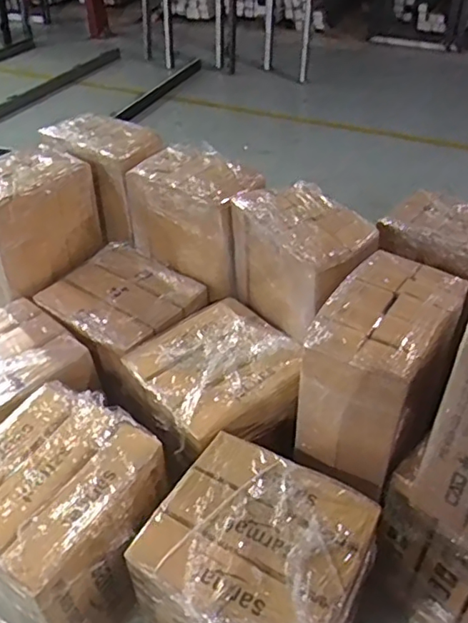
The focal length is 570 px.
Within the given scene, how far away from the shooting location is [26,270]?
1773 mm

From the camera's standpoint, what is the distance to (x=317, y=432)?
1.296 meters

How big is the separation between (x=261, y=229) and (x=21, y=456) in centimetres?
82.7

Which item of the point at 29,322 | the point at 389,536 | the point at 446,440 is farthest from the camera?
the point at 29,322

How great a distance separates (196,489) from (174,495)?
0.160ft

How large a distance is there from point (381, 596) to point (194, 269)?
43.24 inches

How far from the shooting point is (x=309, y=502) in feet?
3.914

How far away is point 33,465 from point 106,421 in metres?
0.186

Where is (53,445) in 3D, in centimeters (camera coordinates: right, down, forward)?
(-42.1, 31.2, 133.3)

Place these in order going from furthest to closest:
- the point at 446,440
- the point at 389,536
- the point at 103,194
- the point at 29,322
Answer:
the point at 103,194 > the point at 29,322 > the point at 389,536 > the point at 446,440

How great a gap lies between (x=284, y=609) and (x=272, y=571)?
0.074 metres

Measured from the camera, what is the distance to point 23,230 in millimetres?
1702

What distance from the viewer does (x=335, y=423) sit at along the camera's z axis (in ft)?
4.099

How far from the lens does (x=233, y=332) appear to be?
1.622 m

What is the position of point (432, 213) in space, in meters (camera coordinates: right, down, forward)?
(0.550, -0.273, 1.559)

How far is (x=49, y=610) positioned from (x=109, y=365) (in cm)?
67.1

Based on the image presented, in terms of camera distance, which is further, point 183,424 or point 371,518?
point 183,424

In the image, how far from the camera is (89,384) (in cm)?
156.4

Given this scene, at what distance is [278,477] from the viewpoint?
4.085 feet

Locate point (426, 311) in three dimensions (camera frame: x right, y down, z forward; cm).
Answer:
(41.7, 0.0, 122.6)

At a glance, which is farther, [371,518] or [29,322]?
[29,322]

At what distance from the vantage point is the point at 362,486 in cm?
127.3
